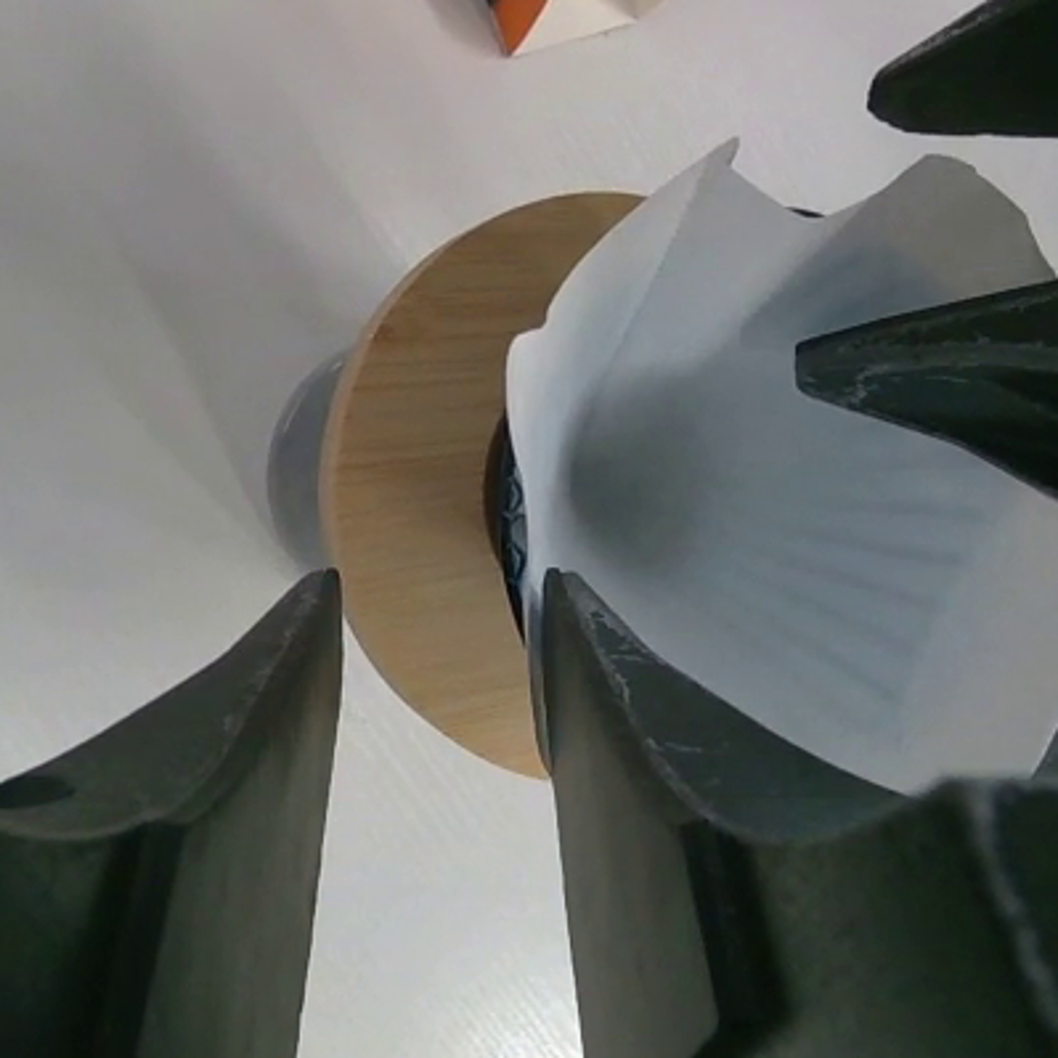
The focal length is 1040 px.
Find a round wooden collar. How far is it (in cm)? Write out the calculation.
Pixel: (422, 393)
Edge pixels: (418, 708), (497, 219)
Size in the image = sqrt((497 - 418)**2 + (708 - 219)**2) = 495 px
Actual size ~ 9.5 cm
Depth = focal length * actual size / size in the image = 1040 * 9.5 / 495 = 20.0 cm
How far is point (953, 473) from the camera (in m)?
0.18
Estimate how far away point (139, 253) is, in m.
0.31
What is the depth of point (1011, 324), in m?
0.14
